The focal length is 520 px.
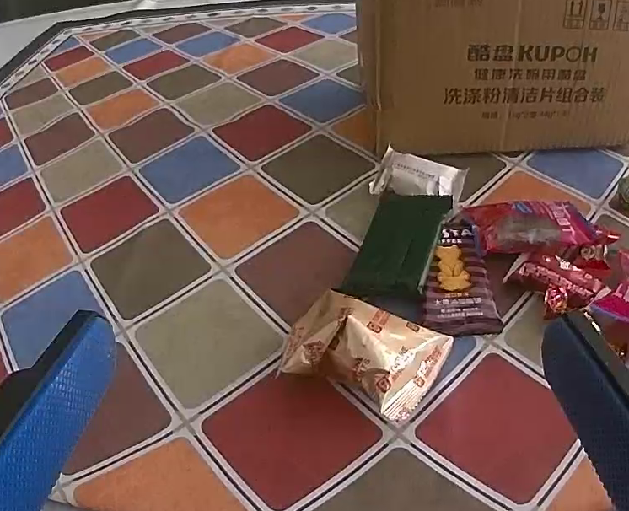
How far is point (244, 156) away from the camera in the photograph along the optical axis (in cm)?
41.3

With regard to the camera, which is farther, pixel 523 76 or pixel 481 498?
pixel 523 76

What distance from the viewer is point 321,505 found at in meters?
0.21

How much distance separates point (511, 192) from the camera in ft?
1.16

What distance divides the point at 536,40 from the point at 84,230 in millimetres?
354

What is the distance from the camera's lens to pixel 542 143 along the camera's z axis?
1.227 ft

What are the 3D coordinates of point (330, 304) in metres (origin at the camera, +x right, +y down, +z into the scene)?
(0.008, 0.025, 0.264)

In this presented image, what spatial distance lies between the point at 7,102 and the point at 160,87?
0.701 ft

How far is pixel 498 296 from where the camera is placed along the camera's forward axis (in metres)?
0.29

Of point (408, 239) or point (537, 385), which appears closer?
point (537, 385)

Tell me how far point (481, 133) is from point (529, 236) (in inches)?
4.24

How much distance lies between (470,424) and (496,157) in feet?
0.75

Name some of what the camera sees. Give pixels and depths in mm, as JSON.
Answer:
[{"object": "counter", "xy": [183, 119], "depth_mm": 464}, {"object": "tan packet", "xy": [368, 348], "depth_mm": 231}, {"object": "dark green packet", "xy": [402, 244], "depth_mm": 307}]

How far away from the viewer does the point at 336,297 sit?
0.27m

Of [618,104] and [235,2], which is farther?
[235,2]

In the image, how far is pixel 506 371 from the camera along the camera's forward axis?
0.839 feet

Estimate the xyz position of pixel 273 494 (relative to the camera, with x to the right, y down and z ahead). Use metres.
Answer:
(-0.019, 0.109, 0.218)

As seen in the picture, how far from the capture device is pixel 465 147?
0.38m
